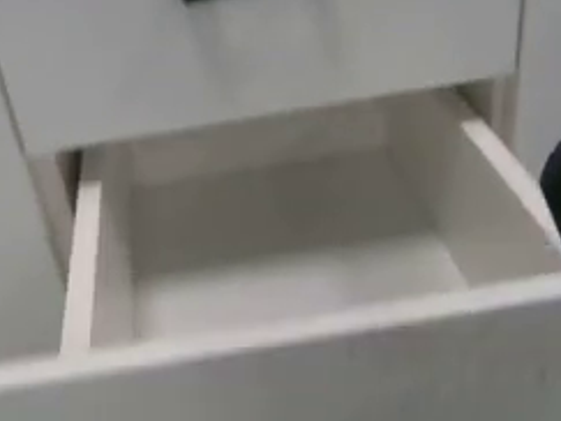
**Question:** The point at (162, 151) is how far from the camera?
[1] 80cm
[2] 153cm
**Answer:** [1]

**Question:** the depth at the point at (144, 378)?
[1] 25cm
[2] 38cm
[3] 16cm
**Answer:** [2]

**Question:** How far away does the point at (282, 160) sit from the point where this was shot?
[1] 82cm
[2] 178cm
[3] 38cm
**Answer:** [1]

